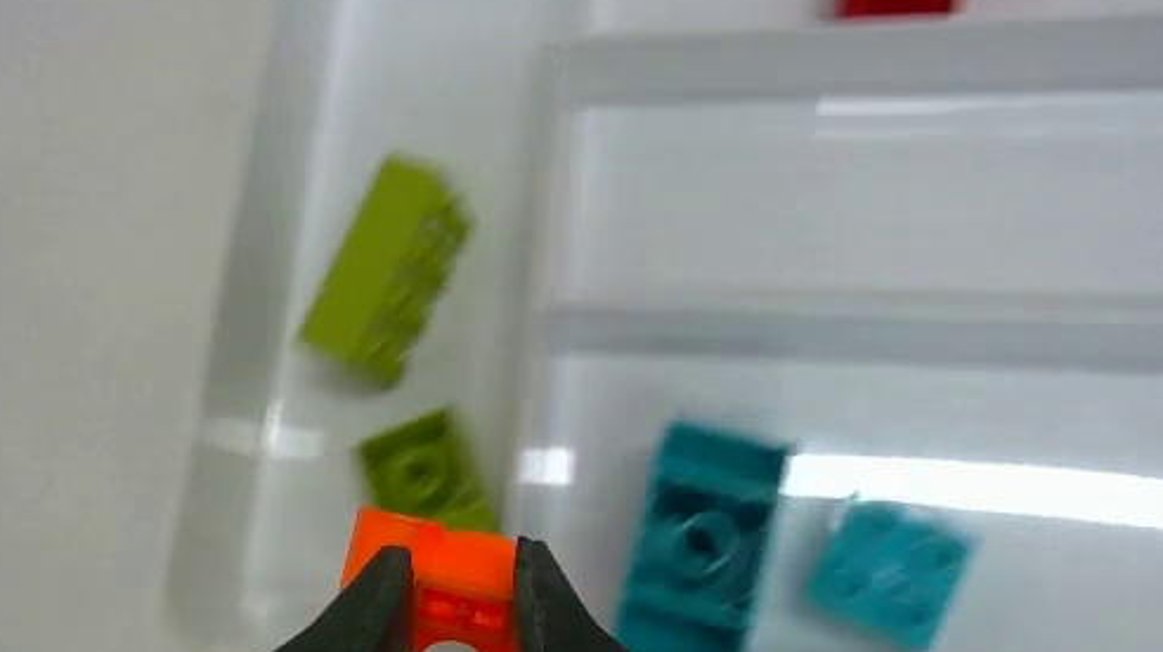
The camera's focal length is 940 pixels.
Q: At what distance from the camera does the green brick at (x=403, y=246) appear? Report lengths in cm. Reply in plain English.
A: The distance from the camera to the green brick at (x=403, y=246) is 26.8 cm.
